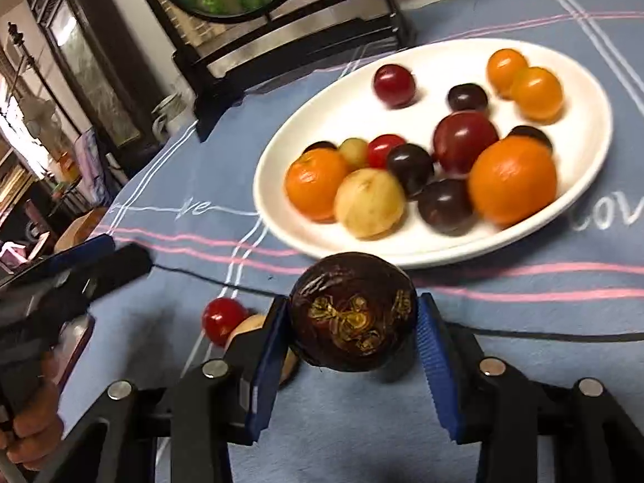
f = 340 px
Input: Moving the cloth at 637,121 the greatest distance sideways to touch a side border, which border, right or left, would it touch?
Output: Left
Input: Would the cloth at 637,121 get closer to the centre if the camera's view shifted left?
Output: No
